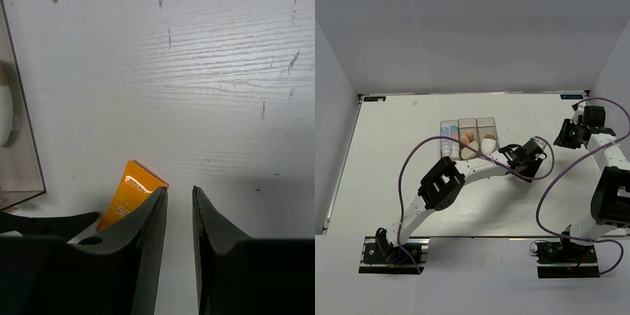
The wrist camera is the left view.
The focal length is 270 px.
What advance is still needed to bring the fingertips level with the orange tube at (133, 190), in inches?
2.5 in
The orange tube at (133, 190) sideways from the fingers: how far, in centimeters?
Left: 5.1 cm
